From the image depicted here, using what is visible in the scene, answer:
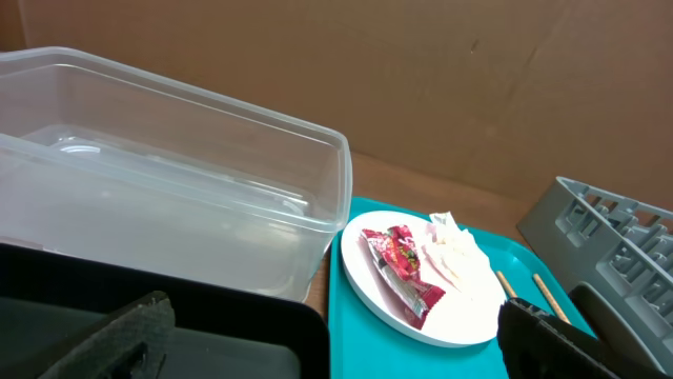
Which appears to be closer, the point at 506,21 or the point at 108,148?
the point at 108,148

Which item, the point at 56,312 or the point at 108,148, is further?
the point at 108,148

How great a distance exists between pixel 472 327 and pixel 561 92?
0.456 meters

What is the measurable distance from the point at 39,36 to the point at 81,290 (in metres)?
0.521

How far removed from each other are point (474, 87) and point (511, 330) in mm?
549

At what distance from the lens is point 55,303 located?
0.231 m

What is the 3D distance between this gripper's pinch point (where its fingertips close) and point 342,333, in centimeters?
21.0

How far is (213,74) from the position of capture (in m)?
0.552

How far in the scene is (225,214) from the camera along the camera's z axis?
0.224 metres

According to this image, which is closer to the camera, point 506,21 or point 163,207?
point 163,207

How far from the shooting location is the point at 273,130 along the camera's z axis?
1.247 ft

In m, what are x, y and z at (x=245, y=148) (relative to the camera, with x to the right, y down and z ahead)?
(-0.107, -0.048, 0.397)

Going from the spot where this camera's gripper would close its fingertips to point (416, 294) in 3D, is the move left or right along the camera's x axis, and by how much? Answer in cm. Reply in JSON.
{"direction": "right", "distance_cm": 7.0}

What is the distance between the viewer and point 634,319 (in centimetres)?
36.7

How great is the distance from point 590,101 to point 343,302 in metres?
0.564

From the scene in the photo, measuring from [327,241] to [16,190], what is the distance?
0.207 metres

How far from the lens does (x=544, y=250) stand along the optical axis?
508 millimetres

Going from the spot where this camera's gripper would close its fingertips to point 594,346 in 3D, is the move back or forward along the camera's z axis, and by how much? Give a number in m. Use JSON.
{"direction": "back", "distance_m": 0.030}

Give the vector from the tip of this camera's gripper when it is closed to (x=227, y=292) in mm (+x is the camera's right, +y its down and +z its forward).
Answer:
(-75, 36, 138)

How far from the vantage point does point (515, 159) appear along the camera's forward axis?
2.086 feet

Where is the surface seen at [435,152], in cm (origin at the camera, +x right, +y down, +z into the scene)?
(17.9, -7.0, 62.5)

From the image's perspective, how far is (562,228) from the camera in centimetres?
49.0

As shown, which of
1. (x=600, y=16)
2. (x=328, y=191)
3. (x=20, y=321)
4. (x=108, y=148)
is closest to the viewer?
(x=20, y=321)

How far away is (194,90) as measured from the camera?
1.194ft

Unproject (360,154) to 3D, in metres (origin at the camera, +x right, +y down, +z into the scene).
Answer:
(0.040, -0.066, 0.624)

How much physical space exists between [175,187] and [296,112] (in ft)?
1.292

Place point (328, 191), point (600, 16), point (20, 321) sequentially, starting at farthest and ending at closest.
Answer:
point (600, 16) > point (328, 191) > point (20, 321)
